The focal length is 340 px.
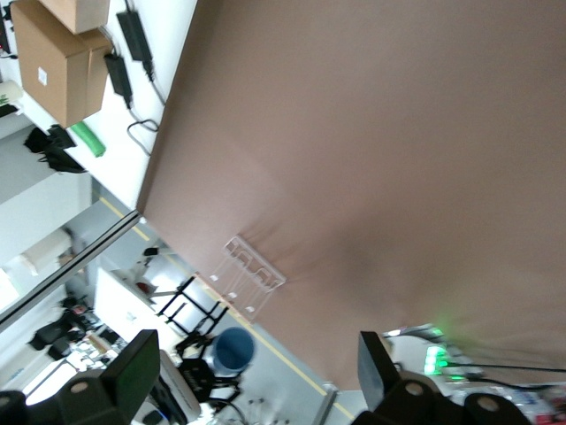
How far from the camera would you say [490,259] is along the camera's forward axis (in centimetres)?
70.7

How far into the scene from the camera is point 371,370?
12.5 cm

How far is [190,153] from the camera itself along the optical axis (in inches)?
39.62

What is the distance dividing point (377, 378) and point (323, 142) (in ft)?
2.163

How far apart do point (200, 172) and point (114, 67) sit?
1.151 feet

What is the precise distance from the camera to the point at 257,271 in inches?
47.26

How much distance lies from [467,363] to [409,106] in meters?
0.757

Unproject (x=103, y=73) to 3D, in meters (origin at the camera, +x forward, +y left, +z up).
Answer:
(0.936, 0.501, 0.389)

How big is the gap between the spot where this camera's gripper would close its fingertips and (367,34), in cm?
55.2

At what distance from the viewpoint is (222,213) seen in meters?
1.118

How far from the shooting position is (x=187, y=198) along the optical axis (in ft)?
3.852

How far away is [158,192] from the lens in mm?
1250

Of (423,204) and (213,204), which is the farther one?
(213,204)

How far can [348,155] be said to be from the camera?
28.62 inches

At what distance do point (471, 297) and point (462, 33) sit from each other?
57.7cm

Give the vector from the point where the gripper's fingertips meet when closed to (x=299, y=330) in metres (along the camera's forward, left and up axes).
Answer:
(1.198, -0.067, -0.405)

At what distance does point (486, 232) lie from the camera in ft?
2.206

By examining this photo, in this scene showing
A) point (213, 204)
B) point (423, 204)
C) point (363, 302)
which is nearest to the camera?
point (423, 204)

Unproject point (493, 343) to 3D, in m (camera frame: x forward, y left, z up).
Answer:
(0.853, -0.523, -0.327)

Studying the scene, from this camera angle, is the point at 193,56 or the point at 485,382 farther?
the point at 485,382

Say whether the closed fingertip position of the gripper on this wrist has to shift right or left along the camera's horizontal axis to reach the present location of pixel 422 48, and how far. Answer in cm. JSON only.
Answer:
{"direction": "right", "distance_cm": 22.6}

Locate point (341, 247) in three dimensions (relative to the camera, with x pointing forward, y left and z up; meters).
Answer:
(0.922, -0.152, -0.090)

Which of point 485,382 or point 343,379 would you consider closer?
point 485,382

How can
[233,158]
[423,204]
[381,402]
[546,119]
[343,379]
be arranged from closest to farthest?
[381,402] < [546,119] < [423,204] < [233,158] < [343,379]

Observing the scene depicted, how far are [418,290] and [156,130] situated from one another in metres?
0.867

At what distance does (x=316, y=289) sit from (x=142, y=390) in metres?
1.008

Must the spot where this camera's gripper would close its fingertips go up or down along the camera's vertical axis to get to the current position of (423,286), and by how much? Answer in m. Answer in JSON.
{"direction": "down", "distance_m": 0.122}
